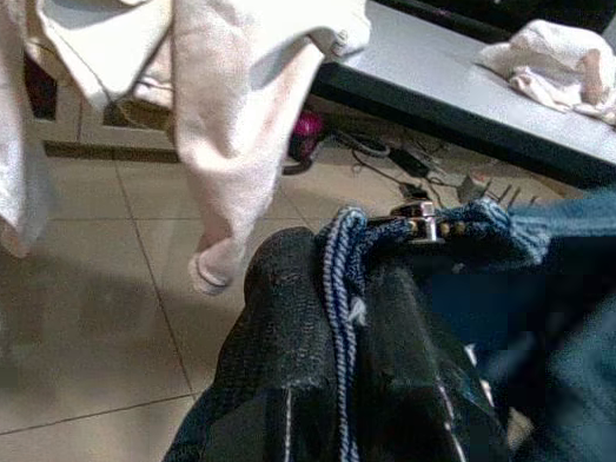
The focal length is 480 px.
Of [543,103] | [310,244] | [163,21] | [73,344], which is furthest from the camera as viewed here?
[73,344]

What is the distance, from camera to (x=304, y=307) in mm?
68

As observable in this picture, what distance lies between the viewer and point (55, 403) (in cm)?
82.1

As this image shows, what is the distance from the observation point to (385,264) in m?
0.077

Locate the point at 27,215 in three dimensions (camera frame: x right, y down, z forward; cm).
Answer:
(-22.9, -1.3, 37.7)

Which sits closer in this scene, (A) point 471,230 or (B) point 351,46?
(A) point 471,230

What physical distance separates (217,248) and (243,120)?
0.275 feet

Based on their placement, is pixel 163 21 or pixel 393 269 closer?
pixel 393 269

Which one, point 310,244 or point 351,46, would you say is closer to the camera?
point 310,244

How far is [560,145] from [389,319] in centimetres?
36.4

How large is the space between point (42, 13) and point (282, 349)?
0.267 metres

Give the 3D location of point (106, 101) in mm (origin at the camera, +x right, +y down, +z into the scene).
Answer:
(-123, -79, 283)

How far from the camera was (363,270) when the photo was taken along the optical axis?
0.251 ft

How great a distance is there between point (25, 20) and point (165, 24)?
0.258ft

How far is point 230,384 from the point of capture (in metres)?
0.062

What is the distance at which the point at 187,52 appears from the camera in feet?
0.908

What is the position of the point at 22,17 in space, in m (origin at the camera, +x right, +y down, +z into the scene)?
(-0.160, -0.120, 0.257)

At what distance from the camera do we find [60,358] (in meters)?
0.888

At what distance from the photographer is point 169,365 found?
3.136 ft

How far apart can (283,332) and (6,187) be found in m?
0.373

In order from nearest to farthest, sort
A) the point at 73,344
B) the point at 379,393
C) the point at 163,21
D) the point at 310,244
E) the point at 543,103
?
1. the point at 379,393
2. the point at 310,244
3. the point at 163,21
4. the point at 543,103
5. the point at 73,344

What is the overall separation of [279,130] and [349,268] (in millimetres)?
221

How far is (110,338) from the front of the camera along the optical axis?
95.7 centimetres
